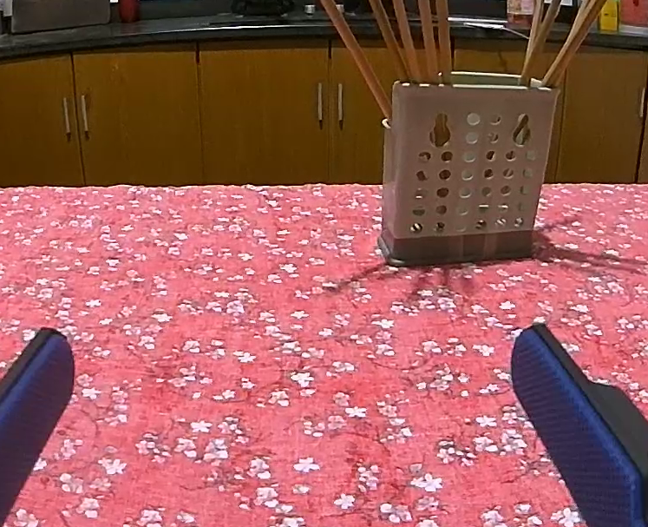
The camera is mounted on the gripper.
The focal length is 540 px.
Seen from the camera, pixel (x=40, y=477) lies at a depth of 21.2 centimeters.
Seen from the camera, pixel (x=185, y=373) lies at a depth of 29.5 centimeters.
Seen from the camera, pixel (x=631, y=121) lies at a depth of 164.1 centimeters.
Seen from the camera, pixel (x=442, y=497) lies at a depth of 21.9 centimeters.
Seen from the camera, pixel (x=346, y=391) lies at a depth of 28.6 centimeters.
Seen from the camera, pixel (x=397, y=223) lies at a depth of 40.5 centimeters.
